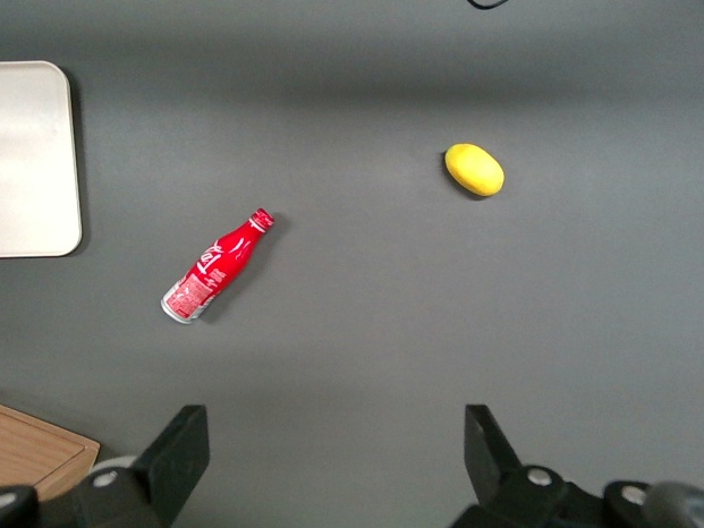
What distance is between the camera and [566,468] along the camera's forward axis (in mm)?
640

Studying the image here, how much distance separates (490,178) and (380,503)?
47.2 centimetres

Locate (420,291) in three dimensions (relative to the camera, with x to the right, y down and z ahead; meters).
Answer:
(0.091, 0.037, 0.600)

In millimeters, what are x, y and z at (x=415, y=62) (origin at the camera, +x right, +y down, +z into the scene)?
(81, -256, 568)

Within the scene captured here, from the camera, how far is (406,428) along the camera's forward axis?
62.6cm

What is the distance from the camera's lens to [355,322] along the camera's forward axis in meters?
0.606

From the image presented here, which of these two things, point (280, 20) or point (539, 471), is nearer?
point (539, 471)

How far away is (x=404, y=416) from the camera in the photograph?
624mm

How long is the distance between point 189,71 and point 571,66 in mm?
483

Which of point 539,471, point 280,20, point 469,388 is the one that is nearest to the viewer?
point 539,471

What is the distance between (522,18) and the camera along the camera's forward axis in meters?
0.560

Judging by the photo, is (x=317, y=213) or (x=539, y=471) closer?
(x=539, y=471)

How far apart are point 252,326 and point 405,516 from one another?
1.140 ft

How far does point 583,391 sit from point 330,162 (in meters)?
0.465

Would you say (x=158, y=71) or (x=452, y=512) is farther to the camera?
(x=452, y=512)

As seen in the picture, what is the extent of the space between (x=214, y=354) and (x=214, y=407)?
0.251 feet

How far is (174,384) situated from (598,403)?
0.583 meters

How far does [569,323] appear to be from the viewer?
23.76 inches

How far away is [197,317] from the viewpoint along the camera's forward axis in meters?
0.604

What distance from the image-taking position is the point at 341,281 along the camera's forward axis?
600mm

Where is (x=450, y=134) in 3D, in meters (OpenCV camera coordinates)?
(0.127, -0.168, 0.577)

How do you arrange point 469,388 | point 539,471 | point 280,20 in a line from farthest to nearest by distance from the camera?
point 469,388 > point 280,20 > point 539,471

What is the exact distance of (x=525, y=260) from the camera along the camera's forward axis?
0.593 m
